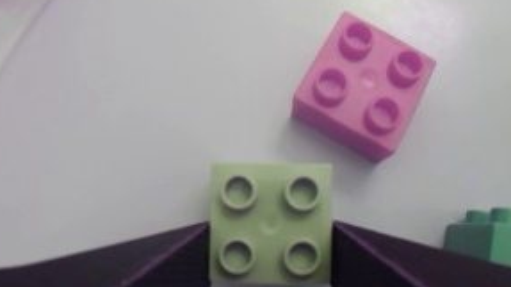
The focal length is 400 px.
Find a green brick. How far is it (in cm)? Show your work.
Location: (269, 196)
Edge pixels: (210, 223), (330, 223)
Apparent size = 330 - 210 = 120 px
Physical size ≈ 2.9 cm
Depth = focal length × physical size / apparent size = 400 × 2.9 / 120 = 9.7 cm
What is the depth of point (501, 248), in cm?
8.5
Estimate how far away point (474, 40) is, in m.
0.131
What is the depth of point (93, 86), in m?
0.131
